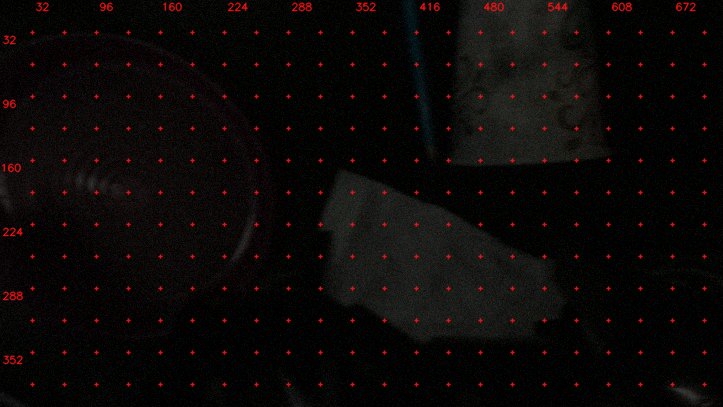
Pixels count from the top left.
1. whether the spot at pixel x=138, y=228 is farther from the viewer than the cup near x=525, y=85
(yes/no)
yes
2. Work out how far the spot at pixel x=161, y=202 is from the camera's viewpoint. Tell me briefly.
The spot at pixel x=161, y=202 sits 27.0 cm from the camera.
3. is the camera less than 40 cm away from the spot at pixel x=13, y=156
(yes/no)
yes
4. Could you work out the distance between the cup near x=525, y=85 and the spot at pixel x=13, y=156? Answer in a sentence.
The spot at pixel x=13, y=156 lies at a distance from the cup near x=525, y=85 of about 30.0 cm.
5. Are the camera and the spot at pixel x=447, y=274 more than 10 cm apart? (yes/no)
yes
